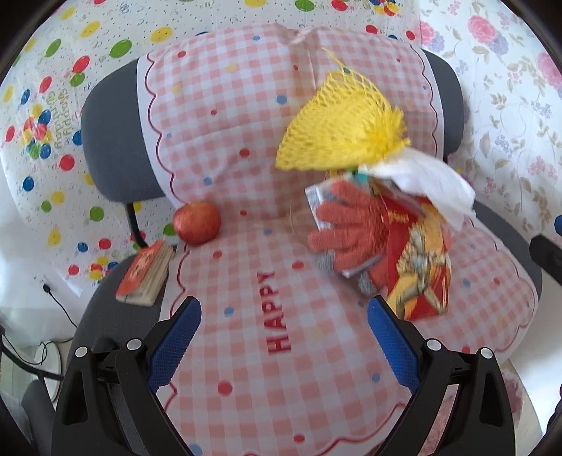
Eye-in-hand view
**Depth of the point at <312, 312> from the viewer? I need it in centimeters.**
21.7

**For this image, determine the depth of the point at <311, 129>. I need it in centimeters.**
23.2

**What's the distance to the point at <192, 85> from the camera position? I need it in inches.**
9.7

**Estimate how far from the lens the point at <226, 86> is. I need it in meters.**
0.253

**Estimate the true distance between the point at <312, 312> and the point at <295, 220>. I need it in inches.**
7.7

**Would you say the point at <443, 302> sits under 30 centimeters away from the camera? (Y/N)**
Y

